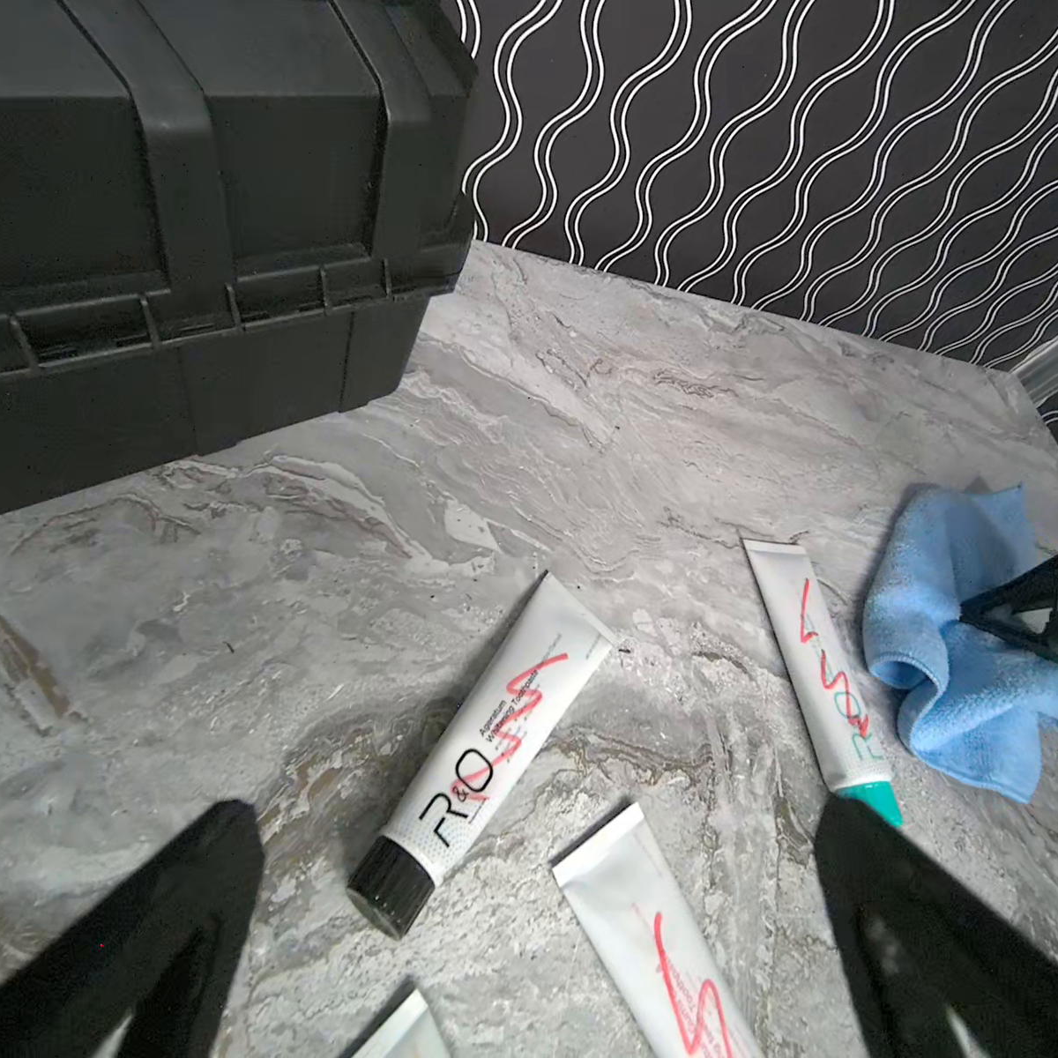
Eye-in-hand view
[request] What's the grasp width for the toothpaste tube @ x=558, y=644?
[reply] around 1.4 inches
[request] For this image, determine the depth of the black toolbox @ x=88, y=236.
[reply] around 6.3 inches
[request] Does the blue cloth @ x=981, y=689 or the toothpaste tube @ x=558, y=644 sit farther from the camera?
[reply] the blue cloth
[request] Tell me how far it is between the toothpaste tube @ x=558, y=644 and the black toolbox @ x=88, y=236.
[reply] around 9.0 inches
